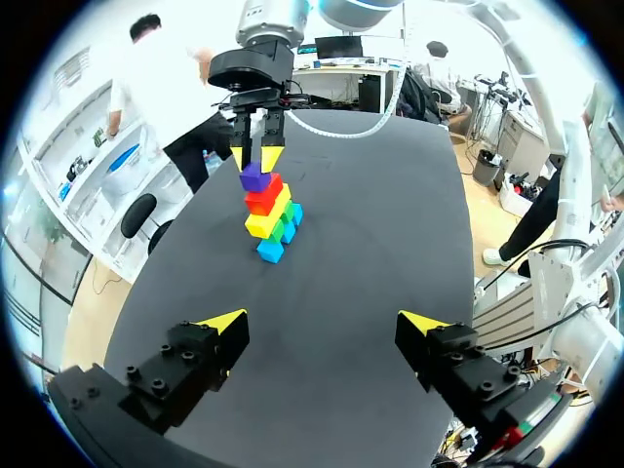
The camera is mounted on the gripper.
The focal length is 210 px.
### Which of the spot at pixel (x=249, y=86) and the spot at pixel (x=337, y=97) is at the greater distance from the camera?
spot at pixel (x=337, y=97)

### Which of the spot at pixel (x=396, y=377) and the spot at pixel (x=326, y=218) is at the greater distance from the camera?
spot at pixel (x=326, y=218)

### Which of the spot at pixel (x=238, y=101) and the spot at pixel (x=148, y=195) is at the greater distance from the camera?
spot at pixel (x=148, y=195)

